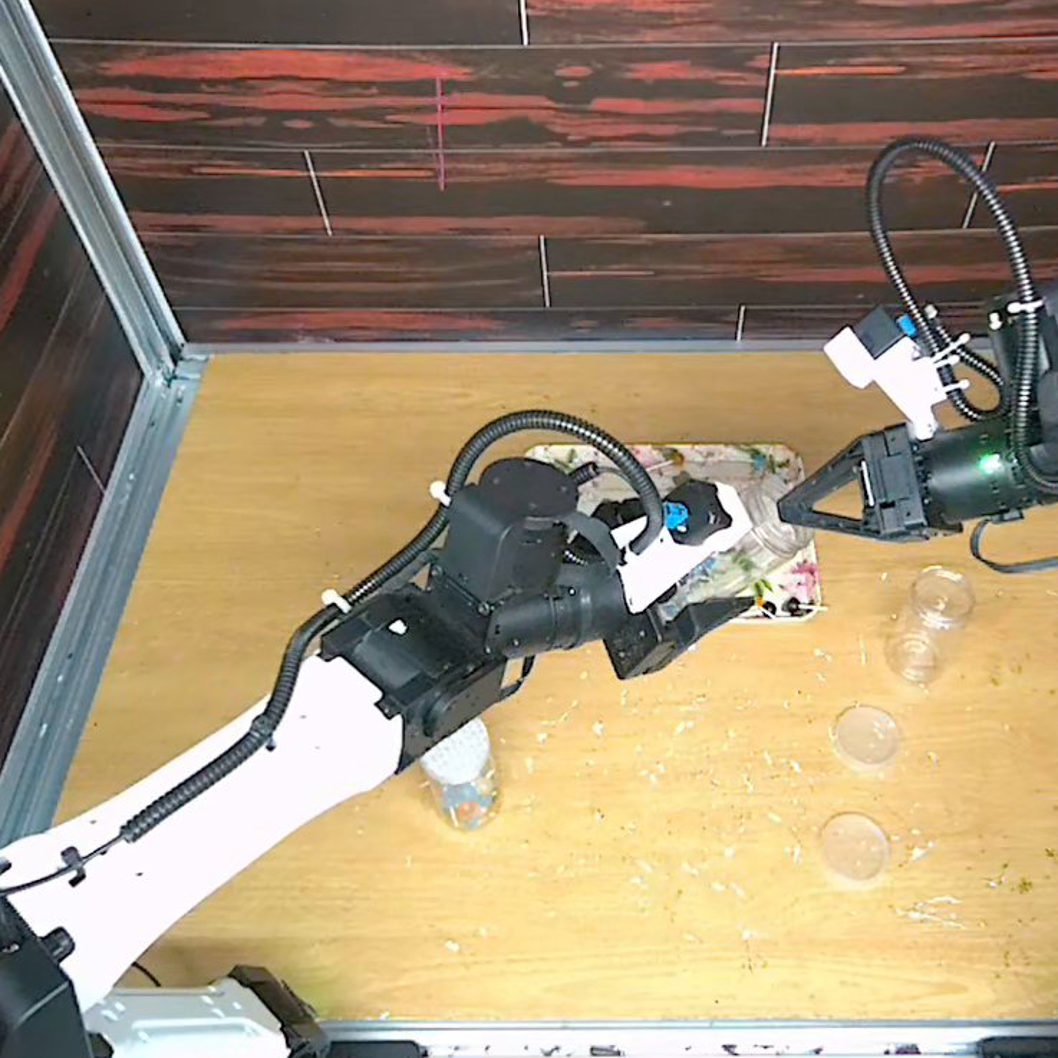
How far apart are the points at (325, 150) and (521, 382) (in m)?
0.331
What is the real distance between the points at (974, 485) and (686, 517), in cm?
16.9
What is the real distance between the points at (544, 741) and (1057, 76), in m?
0.769
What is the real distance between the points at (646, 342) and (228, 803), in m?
0.844
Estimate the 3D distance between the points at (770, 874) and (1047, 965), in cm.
21.9
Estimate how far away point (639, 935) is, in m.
0.828
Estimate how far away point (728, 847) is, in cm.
86.9
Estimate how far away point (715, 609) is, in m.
0.667
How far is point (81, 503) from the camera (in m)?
1.091
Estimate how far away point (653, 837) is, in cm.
87.4
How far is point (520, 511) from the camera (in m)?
0.567
